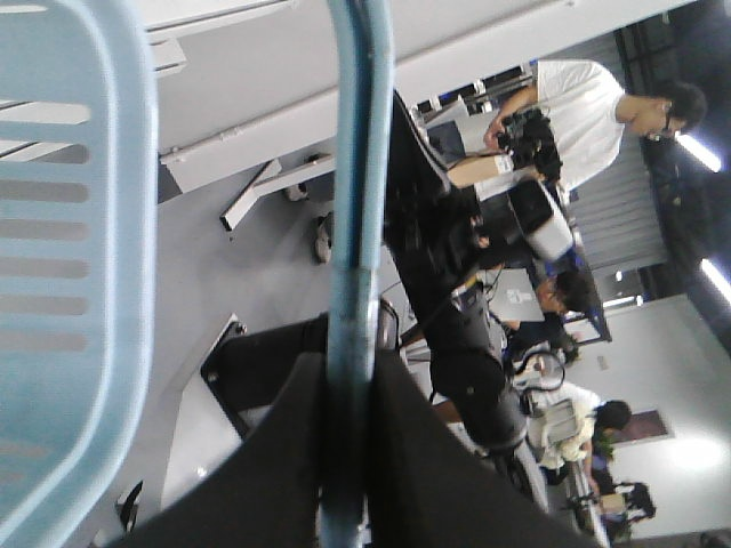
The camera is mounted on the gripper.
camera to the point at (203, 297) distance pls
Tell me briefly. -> Close to 5.9 ft.
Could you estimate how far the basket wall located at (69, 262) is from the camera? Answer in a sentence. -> I'd estimate 0.9 ft.
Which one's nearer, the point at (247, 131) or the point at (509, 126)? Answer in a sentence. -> The point at (247, 131) is the nearer one.
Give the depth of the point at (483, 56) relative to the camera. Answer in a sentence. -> The depth is 4.4 ft.
